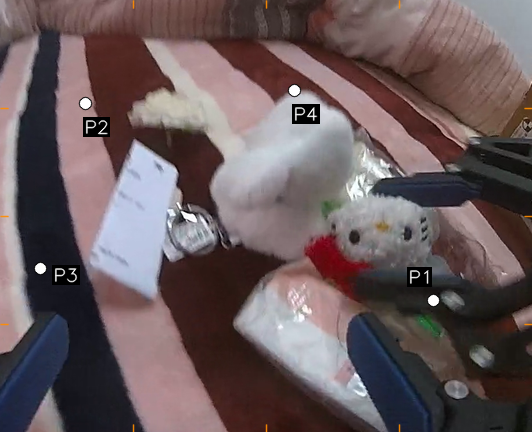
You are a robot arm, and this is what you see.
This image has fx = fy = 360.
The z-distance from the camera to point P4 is 34.5 centimetres.
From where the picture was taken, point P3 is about 15.6 centimetres away.
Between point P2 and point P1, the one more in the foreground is point P1.
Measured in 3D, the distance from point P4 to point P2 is 20.0 centimetres.
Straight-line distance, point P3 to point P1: 18.9 centimetres.
